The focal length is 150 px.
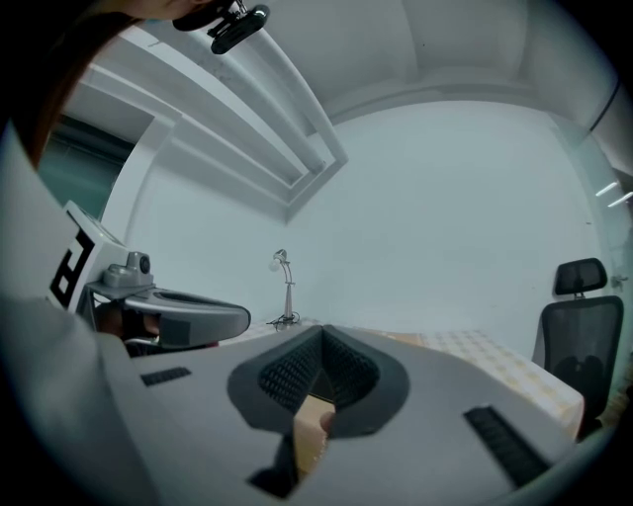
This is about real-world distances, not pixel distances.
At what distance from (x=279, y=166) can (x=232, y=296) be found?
40.61 inches

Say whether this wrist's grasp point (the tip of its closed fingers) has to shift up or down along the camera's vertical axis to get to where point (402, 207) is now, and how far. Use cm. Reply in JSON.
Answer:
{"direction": "up", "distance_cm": 30.6}

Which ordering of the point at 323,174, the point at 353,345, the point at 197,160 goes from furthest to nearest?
the point at 323,174 → the point at 197,160 → the point at 353,345

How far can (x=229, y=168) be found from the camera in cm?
78.9

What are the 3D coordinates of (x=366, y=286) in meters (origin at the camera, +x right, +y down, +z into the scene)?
(0.252, 0.192, 0.789)

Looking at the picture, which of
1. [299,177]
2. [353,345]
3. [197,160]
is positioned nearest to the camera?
[353,345]

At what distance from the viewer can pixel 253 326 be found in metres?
0.70

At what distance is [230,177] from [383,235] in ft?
3.25

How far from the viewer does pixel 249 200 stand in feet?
2.99

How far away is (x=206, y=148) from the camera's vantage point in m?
0.65

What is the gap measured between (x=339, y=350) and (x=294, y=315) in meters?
0.80

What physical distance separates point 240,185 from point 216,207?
24.1 cm

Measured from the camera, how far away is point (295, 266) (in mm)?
1048

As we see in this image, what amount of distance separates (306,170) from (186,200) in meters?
0.94

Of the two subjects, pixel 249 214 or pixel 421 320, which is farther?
pixel 249 214

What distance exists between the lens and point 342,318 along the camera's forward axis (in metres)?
0.81

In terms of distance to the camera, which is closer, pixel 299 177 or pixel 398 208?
pixel 398 208

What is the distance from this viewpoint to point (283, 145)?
107.4 cm

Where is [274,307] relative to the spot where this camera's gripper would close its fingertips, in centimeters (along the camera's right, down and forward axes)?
(-31.7, 34.4, 87.4)

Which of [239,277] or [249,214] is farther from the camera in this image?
[249,214]

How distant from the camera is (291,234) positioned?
1.12 meters

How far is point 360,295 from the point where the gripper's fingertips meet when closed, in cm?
74.9

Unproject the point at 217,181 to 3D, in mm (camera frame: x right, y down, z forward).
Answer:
(-606, -411, 720)

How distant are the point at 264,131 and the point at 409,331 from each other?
1611mm

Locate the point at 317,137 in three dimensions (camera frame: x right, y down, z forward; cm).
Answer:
(-2.7, -107.7, 120.8)

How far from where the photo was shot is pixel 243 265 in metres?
0.83

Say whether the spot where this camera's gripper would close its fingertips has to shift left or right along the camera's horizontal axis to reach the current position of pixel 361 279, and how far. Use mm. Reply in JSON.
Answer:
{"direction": "right", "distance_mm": 235}
